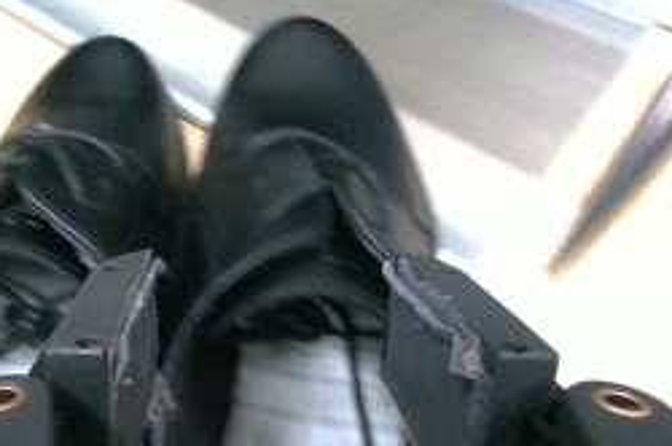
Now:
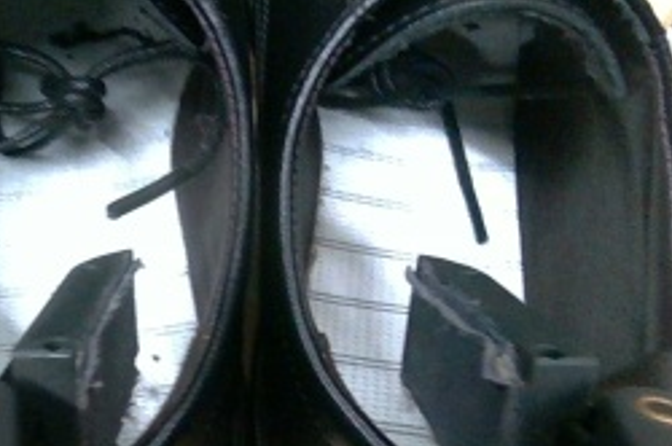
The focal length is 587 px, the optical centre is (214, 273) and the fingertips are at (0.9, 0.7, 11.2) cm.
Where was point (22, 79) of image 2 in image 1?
out of view
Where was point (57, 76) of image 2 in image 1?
[18, 307]
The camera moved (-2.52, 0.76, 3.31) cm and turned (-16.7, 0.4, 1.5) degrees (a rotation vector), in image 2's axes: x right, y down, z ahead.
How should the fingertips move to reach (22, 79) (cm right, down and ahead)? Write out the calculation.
Same point in image 1: out of view, so can't triangulate
Depth ≈ 18.2 cm
Right of the camera = (x - centre x) · depth / focal length = (22 - 214) · 18.2 / 587 = -6.0 cm
Down from the camera = (y - centre y) · depth / focal length = (79 - 273) · 18.2 / 587 = -6.0 cm
From the fingertips = (right, down, depth) - fingertips = (-6.0, -6.0, 18.2) - (0.9, 0.7, 11.2) = (-6.9, -6.7, 7.0) cm
Between the fingers? no
